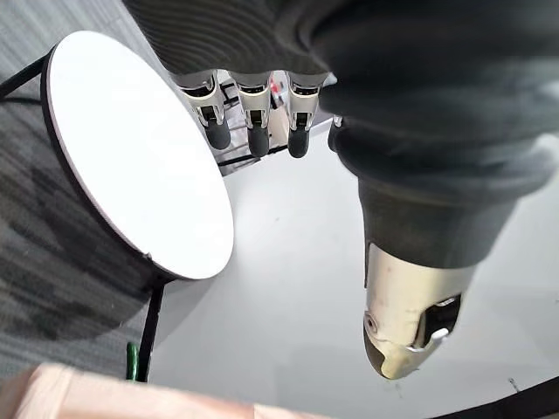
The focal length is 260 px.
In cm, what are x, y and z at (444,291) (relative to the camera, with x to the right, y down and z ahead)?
(4.2, 2.0, 7.1)

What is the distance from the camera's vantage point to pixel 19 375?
0.154 m

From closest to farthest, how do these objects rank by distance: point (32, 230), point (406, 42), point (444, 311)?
point (406, 42) < point (444, 311) < point (32, 230)

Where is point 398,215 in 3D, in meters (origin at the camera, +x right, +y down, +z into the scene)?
(0.027, -0.001, 0.065)

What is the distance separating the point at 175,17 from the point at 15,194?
2.771ft

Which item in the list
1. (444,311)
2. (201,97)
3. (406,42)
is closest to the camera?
(406,42)

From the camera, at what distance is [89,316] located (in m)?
0.726

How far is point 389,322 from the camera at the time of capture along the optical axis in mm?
82

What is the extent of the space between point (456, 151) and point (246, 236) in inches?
31.75

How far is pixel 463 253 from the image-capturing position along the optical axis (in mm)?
65

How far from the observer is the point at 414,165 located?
57 millimetres

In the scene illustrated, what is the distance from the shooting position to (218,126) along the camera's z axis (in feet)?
0.540

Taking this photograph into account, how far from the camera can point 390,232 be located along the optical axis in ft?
0.226

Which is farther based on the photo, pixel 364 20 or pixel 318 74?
pixel 318 74

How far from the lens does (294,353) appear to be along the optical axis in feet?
1.960

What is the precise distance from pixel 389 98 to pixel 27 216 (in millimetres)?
891

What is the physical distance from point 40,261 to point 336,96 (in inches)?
34.22

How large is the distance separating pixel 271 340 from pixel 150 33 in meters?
0.662

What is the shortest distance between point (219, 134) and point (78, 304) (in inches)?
31.32

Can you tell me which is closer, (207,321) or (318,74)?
(318,74)

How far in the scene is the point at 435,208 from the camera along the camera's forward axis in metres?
0.059

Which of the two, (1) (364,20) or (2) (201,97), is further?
(2) (201,97)

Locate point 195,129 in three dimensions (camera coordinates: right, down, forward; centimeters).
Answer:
(-31.8, -30.6, 91.8)
